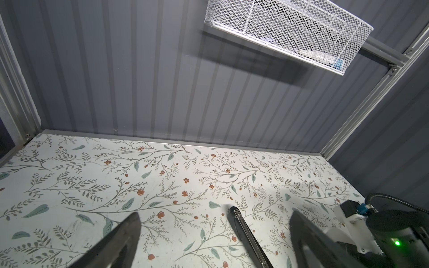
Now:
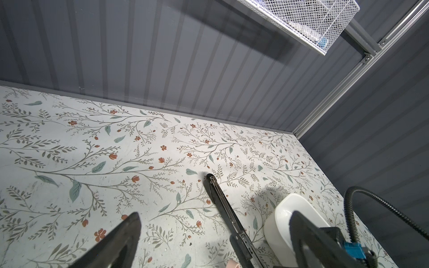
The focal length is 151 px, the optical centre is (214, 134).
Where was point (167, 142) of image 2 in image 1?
[189, 174]
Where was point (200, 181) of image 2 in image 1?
[223, 214]
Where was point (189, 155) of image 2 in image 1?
[211, 186]
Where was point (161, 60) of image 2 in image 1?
[182, 98]
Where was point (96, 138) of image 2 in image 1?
[126, 175]
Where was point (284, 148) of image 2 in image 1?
[313, 172]
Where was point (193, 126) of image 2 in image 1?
[213, 155]
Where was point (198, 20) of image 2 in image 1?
[213, 61]
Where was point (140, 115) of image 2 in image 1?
[164, 149]
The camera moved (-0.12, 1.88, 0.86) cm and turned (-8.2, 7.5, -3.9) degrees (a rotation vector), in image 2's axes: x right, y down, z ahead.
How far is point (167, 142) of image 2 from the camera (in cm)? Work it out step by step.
In image 1: (189, 174)
Lens distortion: small
Without the rotation = (189, 174) rotated by (8.2, -7.5, 3.9) degrees = (167, 150)
Disparity in y = 150 − 142 = 8 px, too small to triangulate
Depth ≈ 43.7 cm
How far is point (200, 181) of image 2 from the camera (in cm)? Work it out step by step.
In image 1: (223, 214)
Lens distortion: small
Without the rotation = (223, 214) rotated by (8.2, -7.5, 3.9) degrees = (199, 188)
Disparity in y = 188 − 181 = 7 px, too small to triangulate
Depth ≈ 39.6 cm
